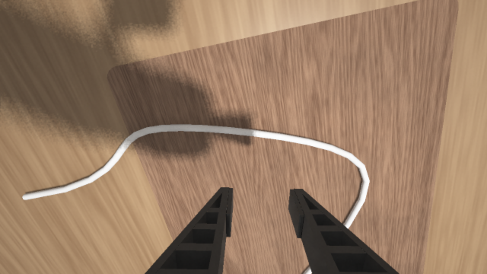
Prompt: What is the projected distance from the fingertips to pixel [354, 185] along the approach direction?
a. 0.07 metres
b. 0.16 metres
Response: a

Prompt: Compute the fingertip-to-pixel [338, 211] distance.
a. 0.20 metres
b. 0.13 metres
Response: b

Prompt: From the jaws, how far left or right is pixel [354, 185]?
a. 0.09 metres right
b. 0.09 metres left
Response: a

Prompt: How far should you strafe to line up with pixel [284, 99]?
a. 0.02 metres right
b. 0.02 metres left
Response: a

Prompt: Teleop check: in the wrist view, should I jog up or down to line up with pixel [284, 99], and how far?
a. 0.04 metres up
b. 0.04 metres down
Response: a

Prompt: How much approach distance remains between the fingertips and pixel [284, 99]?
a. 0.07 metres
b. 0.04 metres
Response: a

